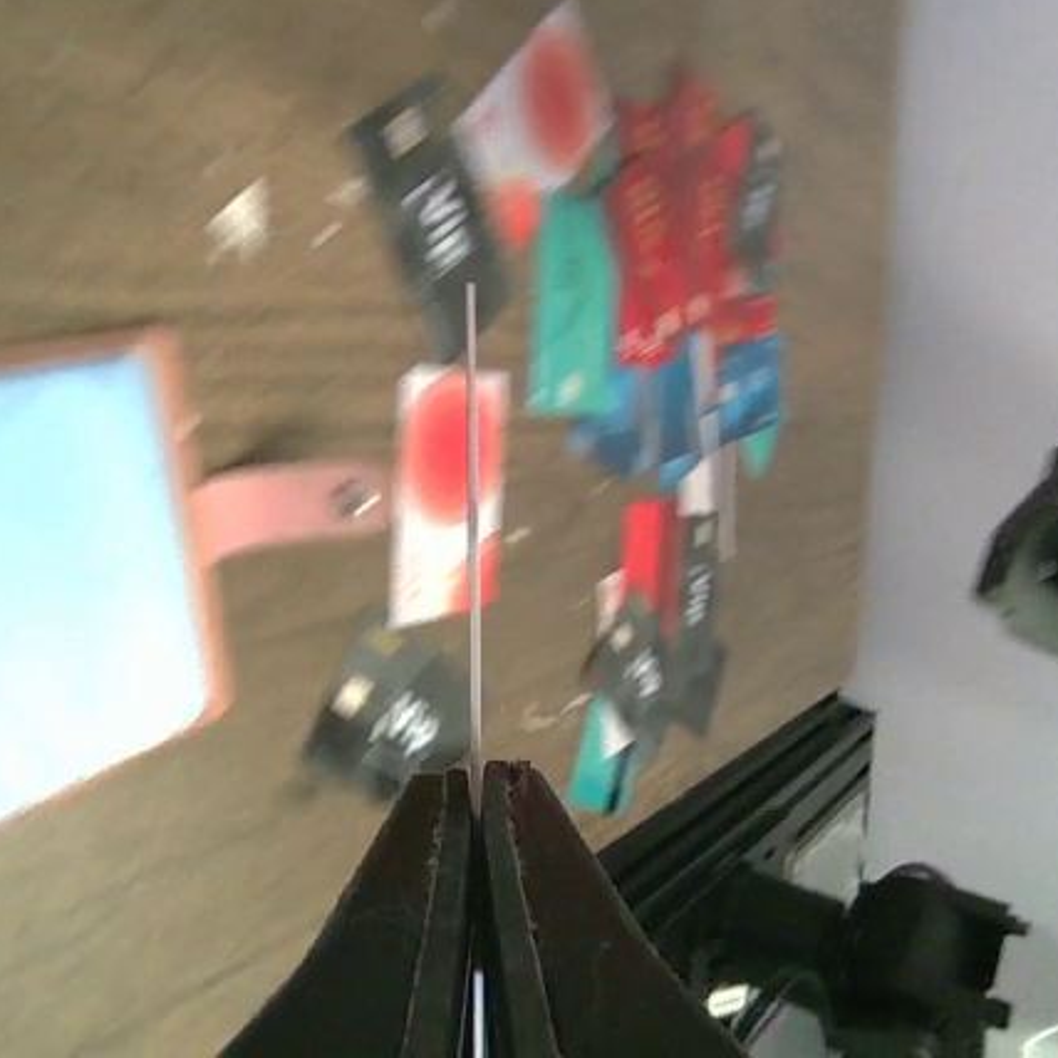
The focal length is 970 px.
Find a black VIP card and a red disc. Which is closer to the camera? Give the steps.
Black VIP card: pixel (437, 221), depth ≈ 32.5 cm
Red disc: pixel (556, 80), depth ≈ 37.3 cm
Compare the depths: 32.5 < 37.3
Closer to the camera: black VIP card
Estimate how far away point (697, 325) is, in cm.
48.7
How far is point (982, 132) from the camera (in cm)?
74.2
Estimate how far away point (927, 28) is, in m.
0.763
